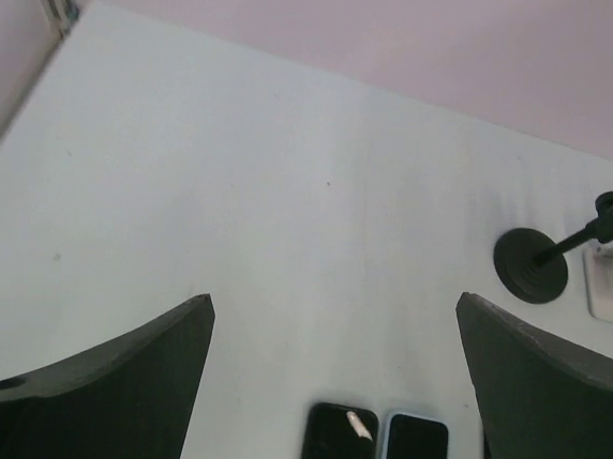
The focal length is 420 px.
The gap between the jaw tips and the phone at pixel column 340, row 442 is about 0.33 m.
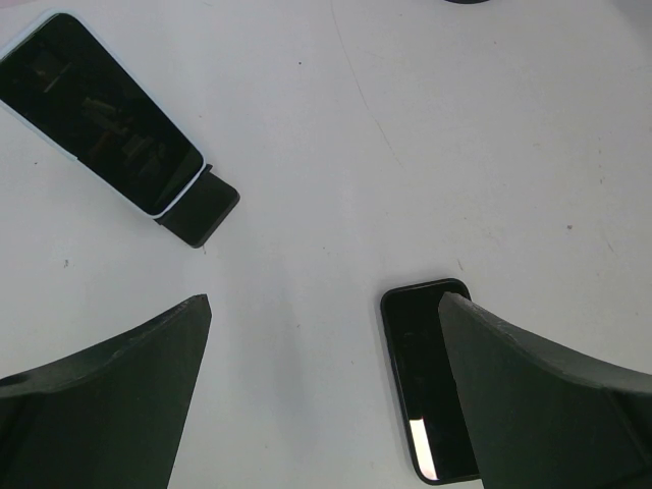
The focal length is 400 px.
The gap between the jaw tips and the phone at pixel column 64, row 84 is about 0.24 m.
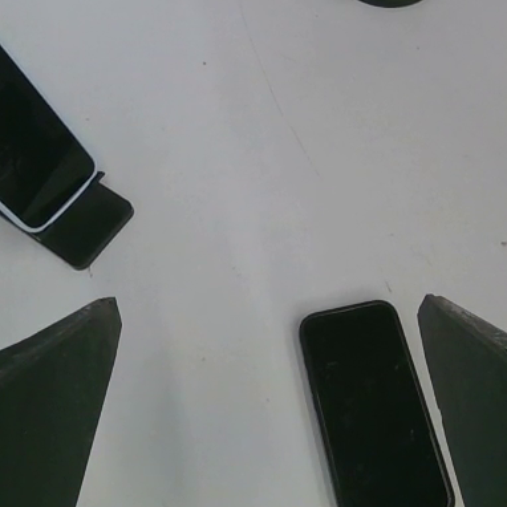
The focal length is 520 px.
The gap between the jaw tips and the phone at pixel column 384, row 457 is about 0.25 m.
